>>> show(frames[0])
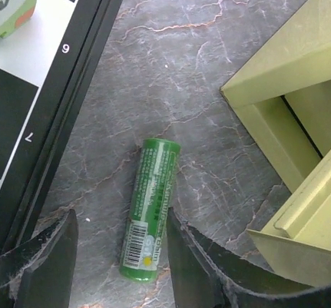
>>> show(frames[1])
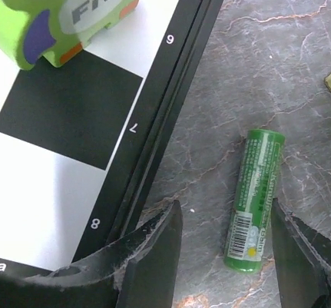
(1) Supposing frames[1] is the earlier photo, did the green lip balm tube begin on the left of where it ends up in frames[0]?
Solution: No.
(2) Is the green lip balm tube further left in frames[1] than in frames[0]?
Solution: No.
